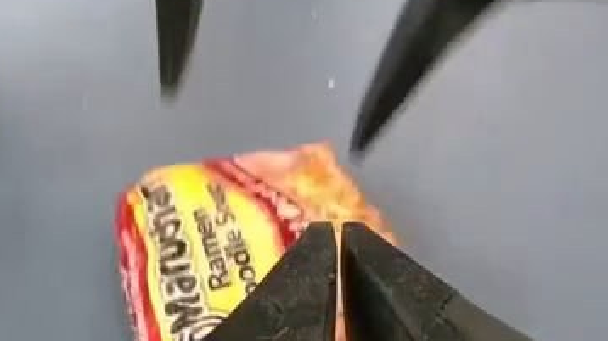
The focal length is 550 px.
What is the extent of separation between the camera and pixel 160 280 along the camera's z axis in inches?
7.79

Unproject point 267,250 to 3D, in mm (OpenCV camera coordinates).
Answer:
(-14, 30, 206)

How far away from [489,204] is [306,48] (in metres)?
0.164

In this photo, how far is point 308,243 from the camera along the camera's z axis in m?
0.094

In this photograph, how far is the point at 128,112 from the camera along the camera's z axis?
0.321m

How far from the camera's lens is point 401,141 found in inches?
12.89

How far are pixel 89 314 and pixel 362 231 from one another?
177 mm

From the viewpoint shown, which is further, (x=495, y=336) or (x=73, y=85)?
(x=73, y=85)

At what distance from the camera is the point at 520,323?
10.01 inches

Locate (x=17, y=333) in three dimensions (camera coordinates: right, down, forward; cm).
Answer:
(-11.9, 6.8, 22.6)

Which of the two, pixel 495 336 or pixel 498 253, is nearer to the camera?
pixel 495 336

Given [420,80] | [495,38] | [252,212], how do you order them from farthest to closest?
[495,38] > [252,212] > [420,80]

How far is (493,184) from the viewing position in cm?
31.1

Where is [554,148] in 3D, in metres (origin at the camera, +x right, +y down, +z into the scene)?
(0.150, -0.013, 0.334)

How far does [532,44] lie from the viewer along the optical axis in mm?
408

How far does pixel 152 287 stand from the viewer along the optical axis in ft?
0.648

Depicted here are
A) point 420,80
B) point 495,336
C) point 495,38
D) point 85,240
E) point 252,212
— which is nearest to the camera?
point 495,336

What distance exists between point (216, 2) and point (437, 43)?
281 mm

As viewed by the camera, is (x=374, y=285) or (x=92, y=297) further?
(x=92, y=297)

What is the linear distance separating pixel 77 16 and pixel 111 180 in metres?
0.161

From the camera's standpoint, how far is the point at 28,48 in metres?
0.351

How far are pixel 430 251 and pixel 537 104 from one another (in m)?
0.150

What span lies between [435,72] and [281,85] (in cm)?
10.8
